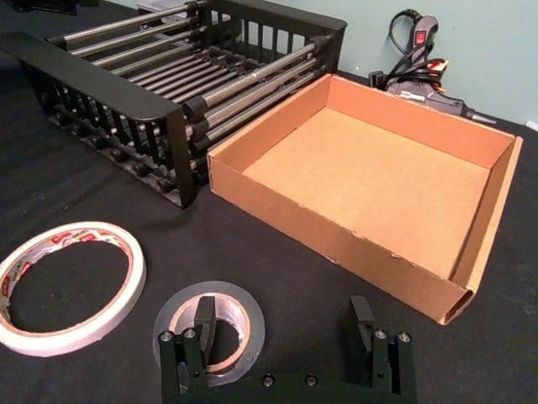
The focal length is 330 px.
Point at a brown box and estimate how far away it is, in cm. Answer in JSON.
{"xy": [389, 184], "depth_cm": 30.2}
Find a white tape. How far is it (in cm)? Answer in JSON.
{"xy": [36, 344], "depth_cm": 17.9}
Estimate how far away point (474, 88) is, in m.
0.398
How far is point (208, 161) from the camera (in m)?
0.264
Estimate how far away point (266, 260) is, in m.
0.238
